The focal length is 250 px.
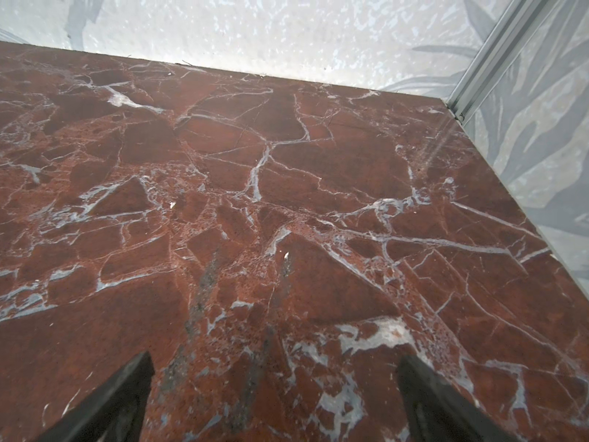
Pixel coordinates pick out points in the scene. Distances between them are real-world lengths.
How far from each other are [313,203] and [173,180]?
127 mm

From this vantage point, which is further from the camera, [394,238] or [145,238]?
[394,238]

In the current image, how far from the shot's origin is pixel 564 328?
204mm

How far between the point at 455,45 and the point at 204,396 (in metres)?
0.517

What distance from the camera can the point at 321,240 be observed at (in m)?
0.208

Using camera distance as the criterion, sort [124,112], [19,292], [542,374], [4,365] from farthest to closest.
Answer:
[124,112], [542,374], [19,292], [4,365]

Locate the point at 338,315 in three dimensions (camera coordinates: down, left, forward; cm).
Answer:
(6.1, -2.9, 17.4)

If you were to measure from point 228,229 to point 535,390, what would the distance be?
0.744ft

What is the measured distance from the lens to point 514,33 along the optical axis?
0.369 metres

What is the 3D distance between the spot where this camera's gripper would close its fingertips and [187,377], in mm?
72

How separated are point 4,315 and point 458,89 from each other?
23.02 inches

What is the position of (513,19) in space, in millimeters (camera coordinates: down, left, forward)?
(-253, -292, 367)

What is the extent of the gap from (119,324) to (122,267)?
37 millimetres

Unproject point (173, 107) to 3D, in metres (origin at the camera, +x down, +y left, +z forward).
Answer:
(-0.123, 0.141, 0.277)

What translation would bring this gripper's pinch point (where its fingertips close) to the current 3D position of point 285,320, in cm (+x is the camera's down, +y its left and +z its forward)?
(1.0, -0.3, 7.1)

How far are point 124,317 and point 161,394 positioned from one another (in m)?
0.049

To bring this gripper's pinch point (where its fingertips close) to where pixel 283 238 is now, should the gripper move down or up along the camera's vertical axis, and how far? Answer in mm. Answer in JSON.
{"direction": "up", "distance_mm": 38}

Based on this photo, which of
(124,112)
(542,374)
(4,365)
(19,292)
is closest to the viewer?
(4,365)

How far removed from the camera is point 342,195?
244 millimetres

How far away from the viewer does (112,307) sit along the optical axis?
0.481ft

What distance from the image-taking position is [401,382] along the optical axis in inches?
3.78

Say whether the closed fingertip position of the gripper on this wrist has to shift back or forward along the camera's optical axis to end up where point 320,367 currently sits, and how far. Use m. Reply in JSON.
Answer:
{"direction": "forward", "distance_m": 0.059}

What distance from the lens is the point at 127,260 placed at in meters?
0.166

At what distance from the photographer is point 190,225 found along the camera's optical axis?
19.2cm

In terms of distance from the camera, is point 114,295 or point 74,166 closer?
point 114,295

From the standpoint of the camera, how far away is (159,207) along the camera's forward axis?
196mm

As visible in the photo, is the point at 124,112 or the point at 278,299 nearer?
the point at 278,299
